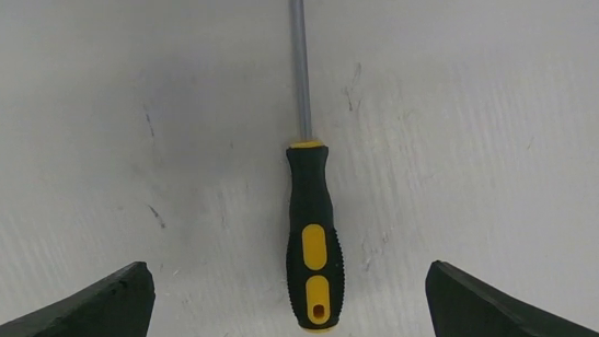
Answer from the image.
[request] Which way, and how far, should the hand shift sideways to be centered on the screwdriver? Tell me briefly.
[reply] Close to 1.0 cm to the right.
[request] What depth does the camera see the screwdriver at? Tell me briefly.
[reply] Estimated at 20.1 cm.
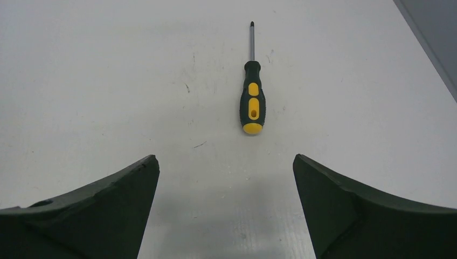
[request] Which way, and how far, should the hand shift sideways to be centered on the screwdriver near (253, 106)? Tell me briefly.
[reply] Close to 2.4 cm to the right.
[request] What depth does the camera see the screwdriver at? Tell me briefly.
[reply] Estimated at 21.9 cm.
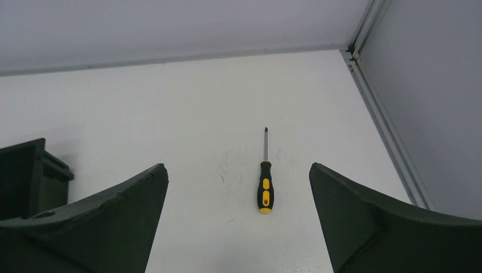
[request] Which way, and how far, should the hand shift sideways to be centered on the screwdriver? Tell me briefly.
[reply] Close to 3.7 cm to the right.
[request] What depth does the camera see the screwdriver at? Tell me briefly.
[reply] Estimated at 37.0 cm.
